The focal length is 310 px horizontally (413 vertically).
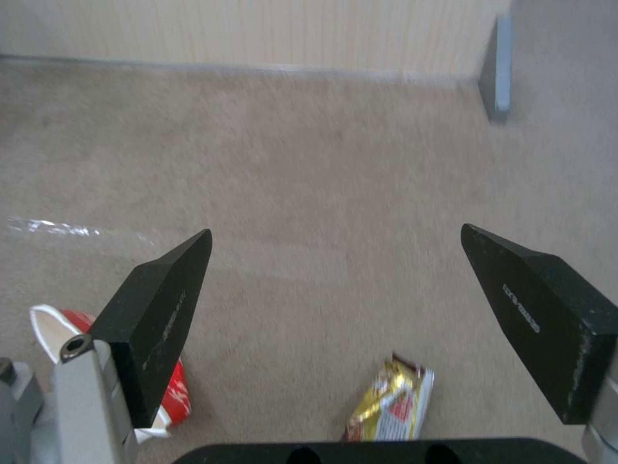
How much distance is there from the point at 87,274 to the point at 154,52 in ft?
1.659

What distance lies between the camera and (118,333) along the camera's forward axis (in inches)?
3.01

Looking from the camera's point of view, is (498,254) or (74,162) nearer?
(498,254)

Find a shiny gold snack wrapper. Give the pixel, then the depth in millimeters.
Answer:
(389, 403), 298 millimeters

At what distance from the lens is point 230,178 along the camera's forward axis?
541 millimetres

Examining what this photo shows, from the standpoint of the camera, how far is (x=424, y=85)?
707mm

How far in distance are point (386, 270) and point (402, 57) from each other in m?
0.467

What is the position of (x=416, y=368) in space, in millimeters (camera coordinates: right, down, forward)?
(112, 108, 333)

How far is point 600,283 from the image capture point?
41.8cm

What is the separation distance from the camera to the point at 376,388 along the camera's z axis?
31.4 centimetres

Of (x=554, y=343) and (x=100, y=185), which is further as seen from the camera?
(x=100, y=185)

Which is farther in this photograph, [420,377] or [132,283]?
[420,377]

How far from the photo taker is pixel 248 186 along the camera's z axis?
0.528 metres

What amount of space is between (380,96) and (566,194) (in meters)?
0.361

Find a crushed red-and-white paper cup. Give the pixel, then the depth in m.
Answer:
[175, 394], 0.318 m

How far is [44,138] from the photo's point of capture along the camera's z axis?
0.612 m

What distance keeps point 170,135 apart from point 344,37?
41.0 centimetres

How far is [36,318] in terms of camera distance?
0.297m

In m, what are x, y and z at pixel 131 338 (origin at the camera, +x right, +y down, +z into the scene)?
(-0.043, 0.019, 0.076)
